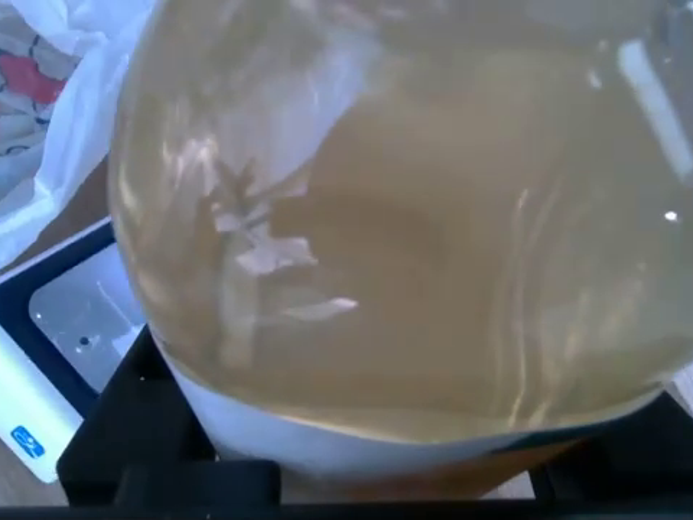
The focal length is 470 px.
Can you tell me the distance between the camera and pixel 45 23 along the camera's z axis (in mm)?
309

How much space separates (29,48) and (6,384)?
25.0cm

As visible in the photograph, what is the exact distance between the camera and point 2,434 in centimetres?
21.7

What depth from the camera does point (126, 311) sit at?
0.779ft

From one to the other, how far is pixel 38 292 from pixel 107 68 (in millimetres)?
116

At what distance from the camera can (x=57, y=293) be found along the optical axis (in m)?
0.221

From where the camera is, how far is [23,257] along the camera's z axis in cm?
23.0

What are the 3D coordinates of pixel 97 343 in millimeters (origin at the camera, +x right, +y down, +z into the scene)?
(-123, 41, 222)

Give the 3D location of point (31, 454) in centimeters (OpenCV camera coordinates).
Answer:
(-15.3, 9.4, 21.5)

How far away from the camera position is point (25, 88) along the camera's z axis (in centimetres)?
31.1

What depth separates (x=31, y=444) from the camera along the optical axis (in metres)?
0.211

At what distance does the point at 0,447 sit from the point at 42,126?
20.9 cm

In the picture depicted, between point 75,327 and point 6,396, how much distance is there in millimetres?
42

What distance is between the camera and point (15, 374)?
0.642 feet

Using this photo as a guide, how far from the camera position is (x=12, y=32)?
311mm

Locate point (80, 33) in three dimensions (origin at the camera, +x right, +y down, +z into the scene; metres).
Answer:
(-0.187, -0.159, 0.313)
